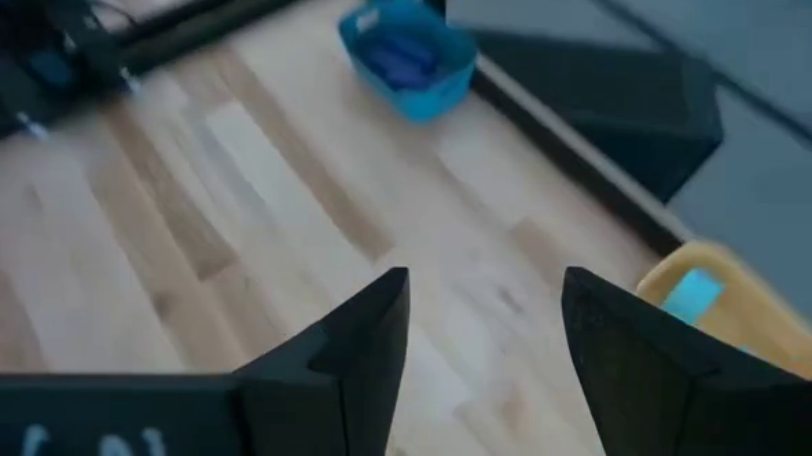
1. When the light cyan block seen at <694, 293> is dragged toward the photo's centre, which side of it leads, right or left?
left
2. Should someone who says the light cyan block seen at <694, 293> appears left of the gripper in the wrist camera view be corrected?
yes
